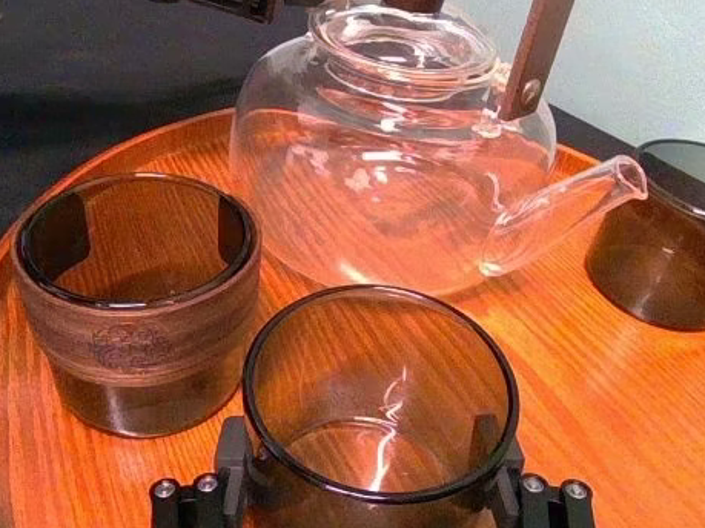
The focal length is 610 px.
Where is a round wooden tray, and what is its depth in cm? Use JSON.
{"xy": [695, 433], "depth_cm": 21.8}
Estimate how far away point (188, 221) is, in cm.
21.5
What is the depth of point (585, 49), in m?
0.435
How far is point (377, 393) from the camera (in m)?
0.192
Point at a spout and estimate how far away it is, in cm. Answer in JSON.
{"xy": [533, 226], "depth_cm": 22.7}
